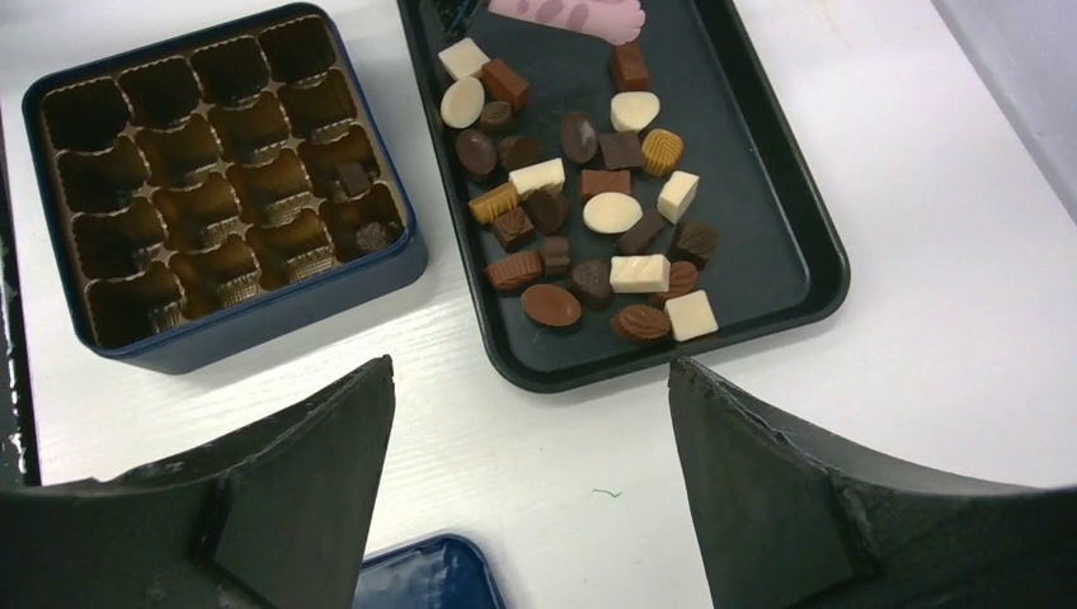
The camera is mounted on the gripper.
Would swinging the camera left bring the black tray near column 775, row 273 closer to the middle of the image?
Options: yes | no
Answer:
no
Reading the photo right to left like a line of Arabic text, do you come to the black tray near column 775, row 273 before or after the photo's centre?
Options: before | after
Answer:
before
